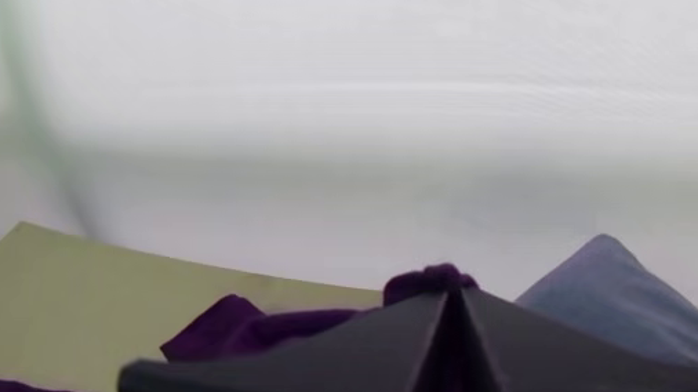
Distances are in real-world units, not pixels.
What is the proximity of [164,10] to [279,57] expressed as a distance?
0.17m

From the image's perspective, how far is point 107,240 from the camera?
80.7cm

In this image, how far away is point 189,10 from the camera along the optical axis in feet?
1.67

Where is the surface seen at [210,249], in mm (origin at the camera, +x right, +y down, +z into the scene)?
(-219, 82, 719)

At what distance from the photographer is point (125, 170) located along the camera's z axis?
2.259 ft

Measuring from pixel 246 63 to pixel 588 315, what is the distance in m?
0.44

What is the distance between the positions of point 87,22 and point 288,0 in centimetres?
32.6

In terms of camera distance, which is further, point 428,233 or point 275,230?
point 275,230

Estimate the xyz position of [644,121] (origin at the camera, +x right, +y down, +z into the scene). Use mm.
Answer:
(306, -79, 422)

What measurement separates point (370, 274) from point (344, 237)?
0.220 feet

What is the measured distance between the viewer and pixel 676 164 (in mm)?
434

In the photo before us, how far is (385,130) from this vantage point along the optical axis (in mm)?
522

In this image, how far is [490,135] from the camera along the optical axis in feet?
1.60

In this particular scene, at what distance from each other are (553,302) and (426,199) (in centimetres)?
22.5

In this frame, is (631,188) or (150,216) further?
(150,216)

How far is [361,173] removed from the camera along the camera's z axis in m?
0.56

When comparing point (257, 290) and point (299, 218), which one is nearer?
point (257, 290)

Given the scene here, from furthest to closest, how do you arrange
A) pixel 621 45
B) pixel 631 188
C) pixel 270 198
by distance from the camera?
pixel 270 198, pixel 631 188, pixel 621 45

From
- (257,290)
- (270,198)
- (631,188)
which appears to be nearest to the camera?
(631,188)

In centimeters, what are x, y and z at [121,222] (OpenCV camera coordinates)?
(-40.5, 4.9, 76.4)

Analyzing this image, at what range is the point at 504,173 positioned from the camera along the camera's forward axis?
0.51m

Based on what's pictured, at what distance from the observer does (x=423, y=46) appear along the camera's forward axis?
456 millimetres

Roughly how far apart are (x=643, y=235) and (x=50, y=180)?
979 mm
